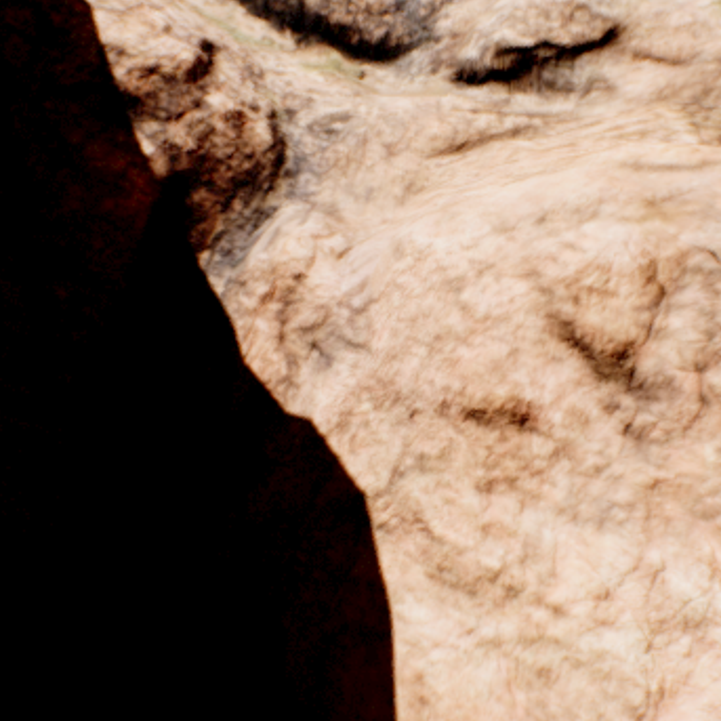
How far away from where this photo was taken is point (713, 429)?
2.23 metres

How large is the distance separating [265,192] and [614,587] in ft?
10.5

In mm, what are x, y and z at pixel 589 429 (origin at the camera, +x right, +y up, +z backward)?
(892, -267, -2514)

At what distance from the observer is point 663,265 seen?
7.89 feet

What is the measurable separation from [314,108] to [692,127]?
2578mm

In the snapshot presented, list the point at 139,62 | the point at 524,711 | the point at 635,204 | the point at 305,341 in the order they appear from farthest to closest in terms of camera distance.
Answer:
the point at 139,62
the point at 305,341
the point at 635,204
the point at 524,711

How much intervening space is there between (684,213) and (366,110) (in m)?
2.66

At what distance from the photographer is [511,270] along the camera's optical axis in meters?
2.83

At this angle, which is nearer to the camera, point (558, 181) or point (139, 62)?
point (558, 181)

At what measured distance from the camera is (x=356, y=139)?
174 inches

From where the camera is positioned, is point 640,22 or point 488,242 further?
point 640,22

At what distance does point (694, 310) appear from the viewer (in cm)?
234

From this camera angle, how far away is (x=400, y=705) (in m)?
2.75

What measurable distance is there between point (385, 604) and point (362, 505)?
1.47 feet

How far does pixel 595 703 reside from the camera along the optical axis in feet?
7.37

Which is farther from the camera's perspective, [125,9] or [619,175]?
[125,9]

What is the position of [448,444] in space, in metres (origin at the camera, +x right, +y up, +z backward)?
(0.38, -0.35, -2.84)

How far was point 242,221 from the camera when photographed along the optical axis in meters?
4.37

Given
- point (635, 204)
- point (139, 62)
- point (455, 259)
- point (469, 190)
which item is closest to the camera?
point (635, 204)

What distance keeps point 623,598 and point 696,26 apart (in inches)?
130

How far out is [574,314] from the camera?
2.58 meters

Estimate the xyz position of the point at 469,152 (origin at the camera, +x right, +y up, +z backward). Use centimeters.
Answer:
(67, 125, -396)

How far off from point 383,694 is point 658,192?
7.76 feet
